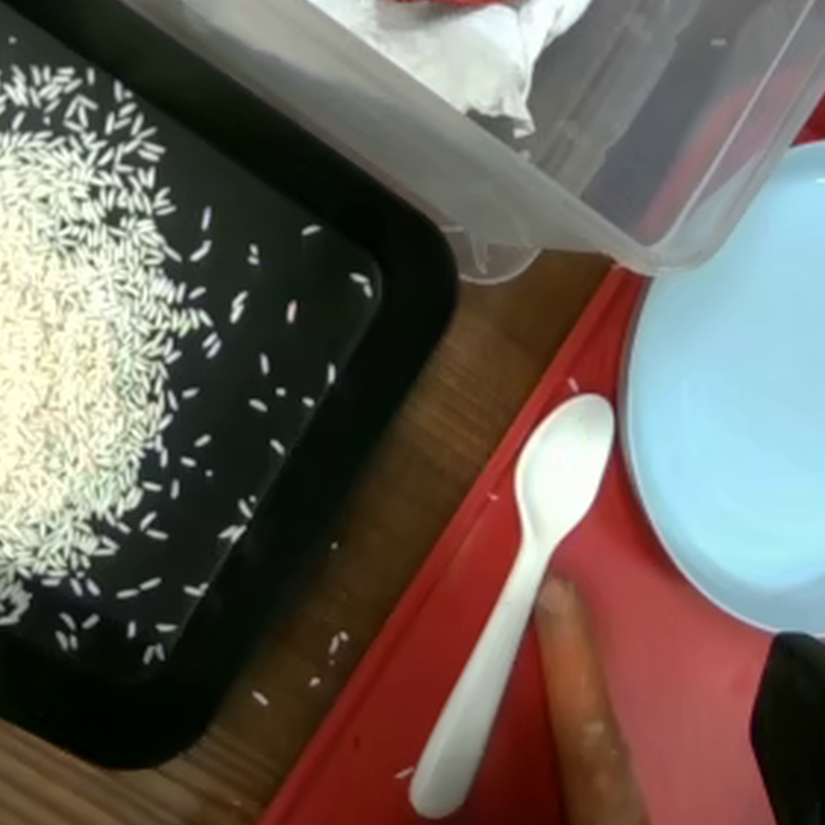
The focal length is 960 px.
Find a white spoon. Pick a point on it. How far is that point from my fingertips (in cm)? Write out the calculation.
Where the fingertips would meet: pixel (291, 684), depth ≈ 9.5 cm
White spoon: pixel (571, 444), depth ≈ 33.5 cm
Ahead = object depth − fingertip depth = 33.5 − 9.5 = 24.0 cm
Right of the fingertips ≈ 9.6 cm
Down from the fingertips ≈ 0.1 cm
Straight-line distance = √(ahead² + right² + down²) = √(24.0² + 9.6² + 0.1²) = 25.8 cm
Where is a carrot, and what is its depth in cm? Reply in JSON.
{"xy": [603, 797], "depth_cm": 33.0}
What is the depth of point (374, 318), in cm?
32.4
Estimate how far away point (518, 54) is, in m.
0.303
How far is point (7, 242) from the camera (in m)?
0.291
